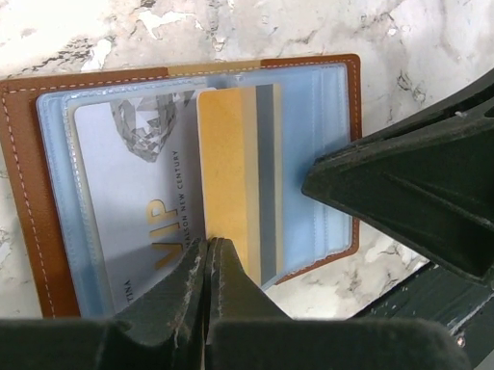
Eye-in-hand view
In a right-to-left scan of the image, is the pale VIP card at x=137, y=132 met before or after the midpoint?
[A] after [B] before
A
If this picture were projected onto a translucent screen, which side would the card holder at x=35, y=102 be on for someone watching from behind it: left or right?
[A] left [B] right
B
